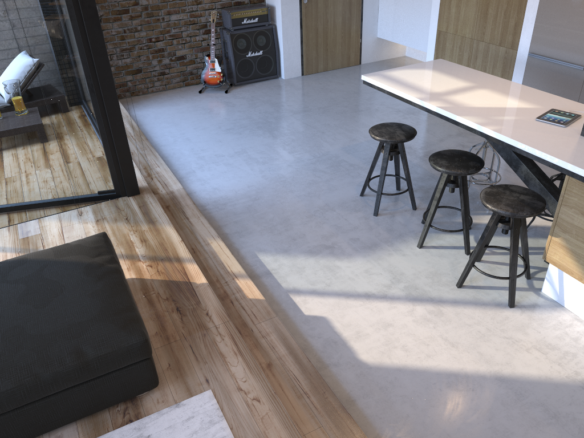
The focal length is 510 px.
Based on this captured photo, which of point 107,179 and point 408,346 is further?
point 107,179

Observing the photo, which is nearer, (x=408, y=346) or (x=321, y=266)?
(x=408, y=346)

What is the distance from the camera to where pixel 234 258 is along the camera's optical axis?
11.2ft

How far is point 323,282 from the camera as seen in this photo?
3.31 metres

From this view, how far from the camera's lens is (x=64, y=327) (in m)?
2.22

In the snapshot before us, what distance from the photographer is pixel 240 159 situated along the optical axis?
4935mm

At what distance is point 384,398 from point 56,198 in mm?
2878

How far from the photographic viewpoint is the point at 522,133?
2.97m

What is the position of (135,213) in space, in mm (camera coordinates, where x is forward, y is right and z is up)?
(3753, -1162, 98)

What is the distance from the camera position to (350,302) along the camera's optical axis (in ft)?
10.3

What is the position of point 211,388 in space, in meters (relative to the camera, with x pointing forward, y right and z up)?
(2.38, -0.38, -0.76)

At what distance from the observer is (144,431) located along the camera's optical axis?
219cm

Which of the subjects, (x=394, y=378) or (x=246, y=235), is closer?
(x=394, y=378)

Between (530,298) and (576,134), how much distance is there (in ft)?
3.30

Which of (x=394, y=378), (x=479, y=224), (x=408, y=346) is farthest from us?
(x=479, y=224)

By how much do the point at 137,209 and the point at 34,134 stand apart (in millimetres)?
887

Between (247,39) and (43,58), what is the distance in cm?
373

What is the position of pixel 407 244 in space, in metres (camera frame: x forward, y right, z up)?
(3.63, 0.83, -0.13)

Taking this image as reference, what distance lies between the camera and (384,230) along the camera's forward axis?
12.4 feet

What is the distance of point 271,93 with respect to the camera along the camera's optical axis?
655cm

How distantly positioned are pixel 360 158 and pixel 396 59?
3.52 metres

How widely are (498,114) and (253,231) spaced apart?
1882 mm

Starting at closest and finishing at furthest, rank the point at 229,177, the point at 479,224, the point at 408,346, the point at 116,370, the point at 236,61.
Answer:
the point at 116,370 → the point at 408,346 → the point at 479,224 → the point at 229,177 → the point at 236,61
